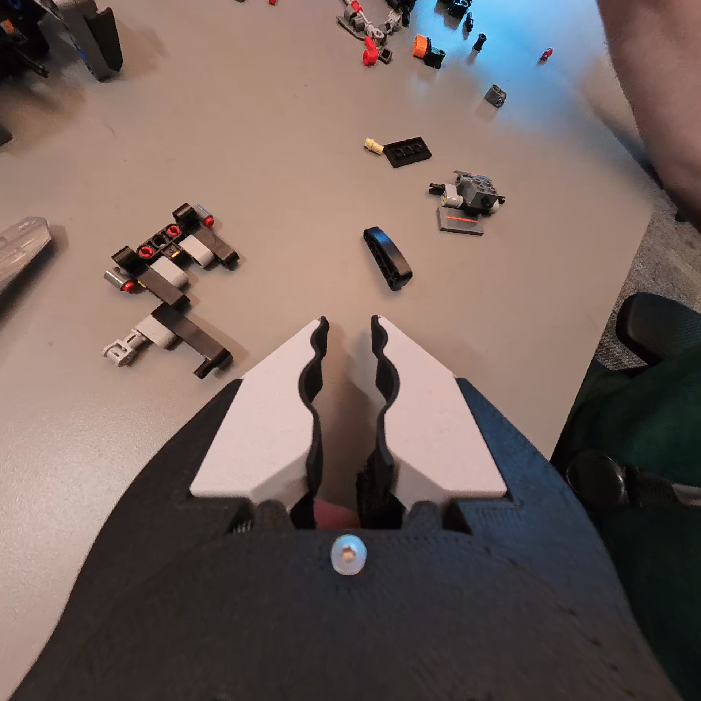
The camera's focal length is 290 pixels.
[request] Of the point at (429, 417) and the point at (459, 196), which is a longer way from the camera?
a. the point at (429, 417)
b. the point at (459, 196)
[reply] b.
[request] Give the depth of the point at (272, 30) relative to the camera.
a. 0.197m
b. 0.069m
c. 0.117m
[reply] a.
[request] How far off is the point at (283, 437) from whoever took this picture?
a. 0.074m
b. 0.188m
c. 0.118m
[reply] a.
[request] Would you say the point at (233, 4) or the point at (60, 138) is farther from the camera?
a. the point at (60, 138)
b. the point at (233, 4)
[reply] b.
